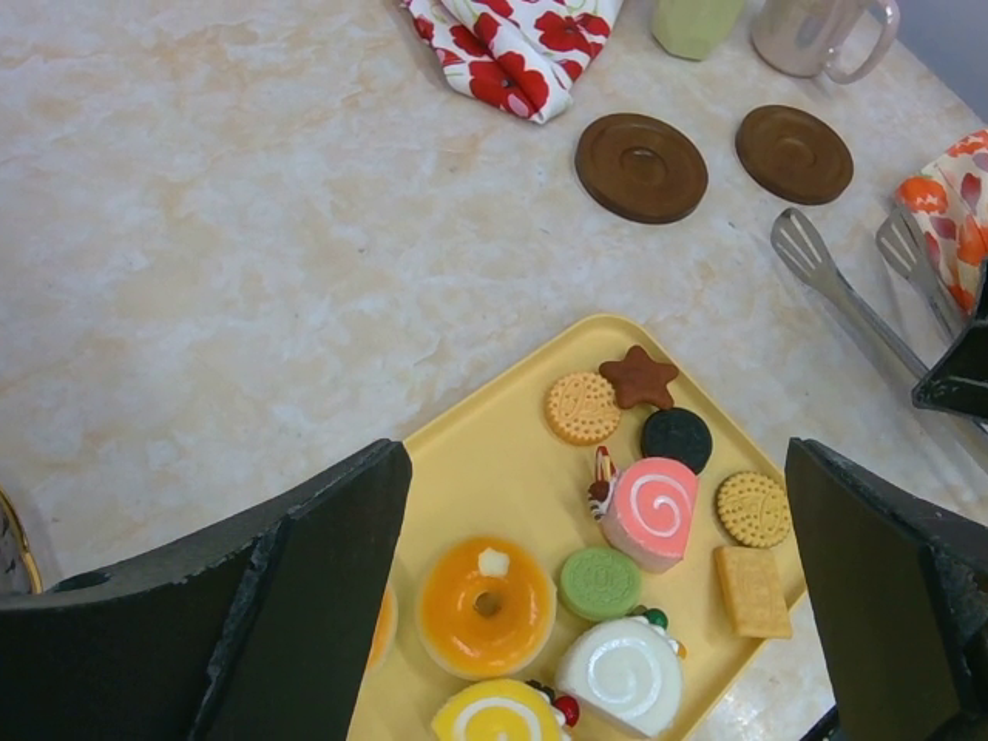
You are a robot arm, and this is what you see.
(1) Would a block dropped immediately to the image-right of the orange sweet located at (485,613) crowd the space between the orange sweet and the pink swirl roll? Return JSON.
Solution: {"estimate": "yes"}
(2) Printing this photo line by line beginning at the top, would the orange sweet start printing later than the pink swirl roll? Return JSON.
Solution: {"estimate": "yes"}
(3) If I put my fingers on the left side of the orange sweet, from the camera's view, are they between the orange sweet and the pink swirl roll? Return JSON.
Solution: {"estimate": "no"}
